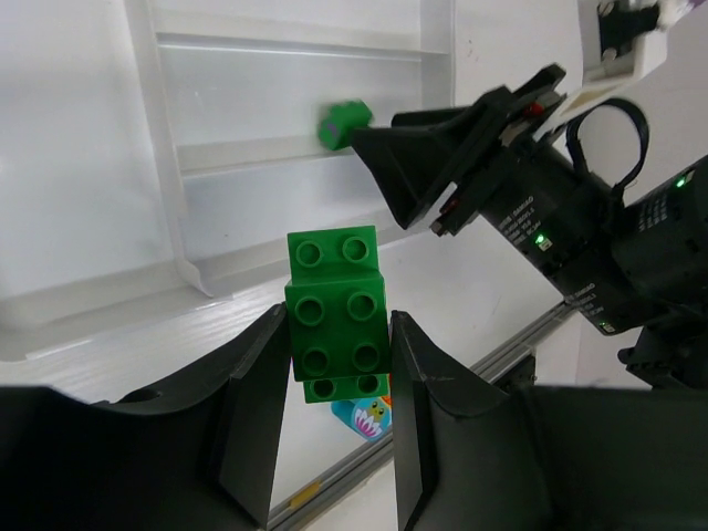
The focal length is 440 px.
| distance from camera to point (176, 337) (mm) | 313 |
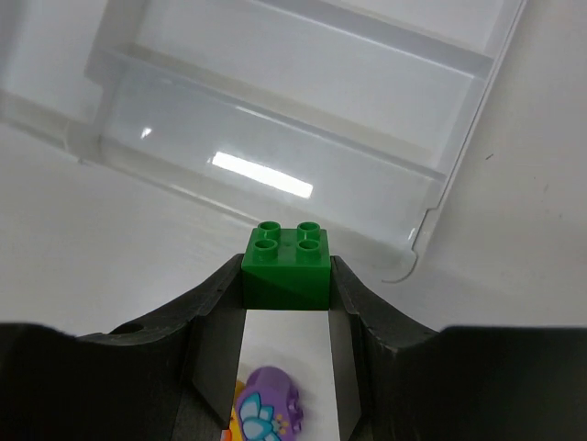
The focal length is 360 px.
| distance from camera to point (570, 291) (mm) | 263 |
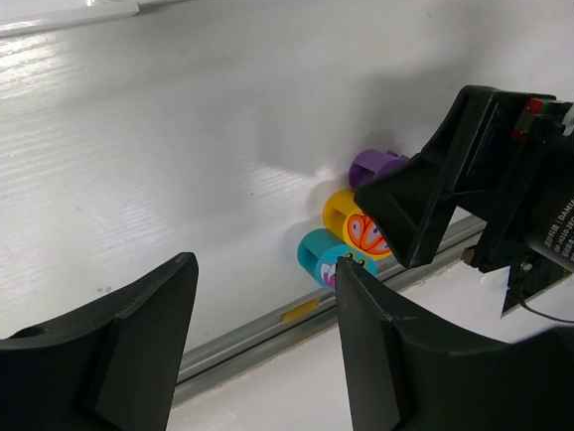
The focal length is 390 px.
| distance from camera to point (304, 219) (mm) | 312 |
